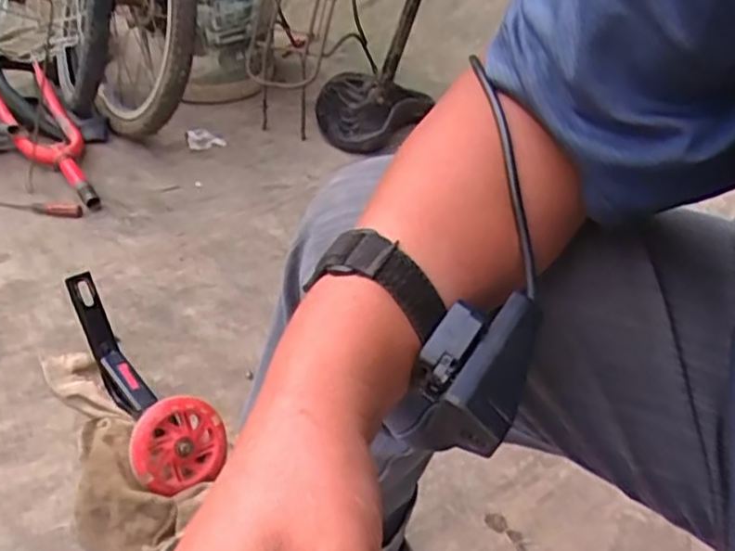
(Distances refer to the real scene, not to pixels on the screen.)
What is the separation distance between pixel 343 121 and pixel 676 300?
92.7cm

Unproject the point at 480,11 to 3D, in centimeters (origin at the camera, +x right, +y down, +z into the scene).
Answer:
(23.6, -55.2, 149.7)

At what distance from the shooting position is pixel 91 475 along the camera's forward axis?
772 millimetres

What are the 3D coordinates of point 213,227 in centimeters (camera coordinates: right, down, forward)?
(-24.6, -7.7, 114.7)

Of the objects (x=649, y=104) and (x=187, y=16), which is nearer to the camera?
(x=649, y=104)

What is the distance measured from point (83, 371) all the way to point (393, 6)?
39.76 inches

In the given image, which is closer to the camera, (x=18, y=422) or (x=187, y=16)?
(x=18, y=422)

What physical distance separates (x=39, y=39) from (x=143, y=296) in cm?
52.0

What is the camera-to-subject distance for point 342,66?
1.288 metres

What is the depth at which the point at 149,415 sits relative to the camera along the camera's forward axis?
769mm

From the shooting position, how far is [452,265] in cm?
31.7

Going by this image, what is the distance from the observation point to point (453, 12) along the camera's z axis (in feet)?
4.919

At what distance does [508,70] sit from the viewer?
0.340 meters

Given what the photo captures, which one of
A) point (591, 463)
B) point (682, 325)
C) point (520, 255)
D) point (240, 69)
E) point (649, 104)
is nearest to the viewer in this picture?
point (649, 104)

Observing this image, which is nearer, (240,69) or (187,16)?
(187,16)

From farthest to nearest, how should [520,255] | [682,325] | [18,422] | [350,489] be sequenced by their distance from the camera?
[18,422], [682,325], [520,255], [350,489]

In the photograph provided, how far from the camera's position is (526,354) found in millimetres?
309

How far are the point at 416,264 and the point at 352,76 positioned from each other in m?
1.110

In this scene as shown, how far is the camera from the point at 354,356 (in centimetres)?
27.9

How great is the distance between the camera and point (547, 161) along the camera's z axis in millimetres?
342

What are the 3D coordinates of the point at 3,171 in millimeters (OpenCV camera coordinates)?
(-611, -175, 1197)

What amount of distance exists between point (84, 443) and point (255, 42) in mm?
698
